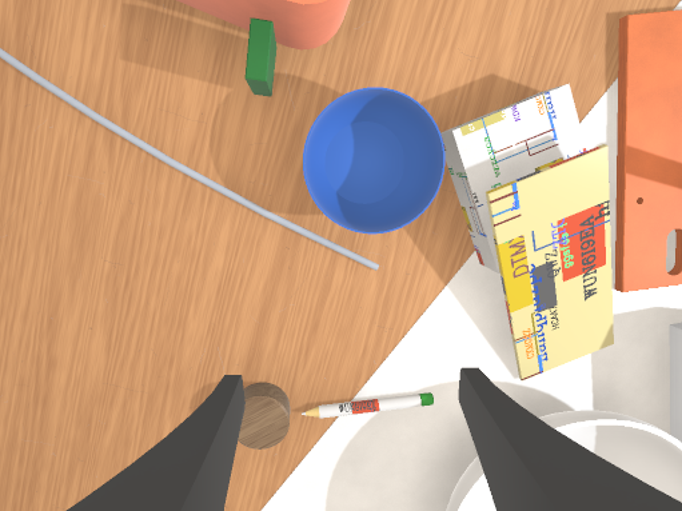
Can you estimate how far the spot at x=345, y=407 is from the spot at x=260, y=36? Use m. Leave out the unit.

0.272

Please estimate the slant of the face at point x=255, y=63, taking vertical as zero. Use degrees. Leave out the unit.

90

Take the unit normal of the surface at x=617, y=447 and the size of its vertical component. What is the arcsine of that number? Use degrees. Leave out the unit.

59

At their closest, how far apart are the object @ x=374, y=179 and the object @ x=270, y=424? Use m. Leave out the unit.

0.142

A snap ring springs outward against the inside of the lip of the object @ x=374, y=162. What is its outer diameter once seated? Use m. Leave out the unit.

0.090

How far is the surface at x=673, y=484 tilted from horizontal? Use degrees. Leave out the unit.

51

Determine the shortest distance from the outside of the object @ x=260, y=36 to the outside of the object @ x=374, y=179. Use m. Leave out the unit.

0.035

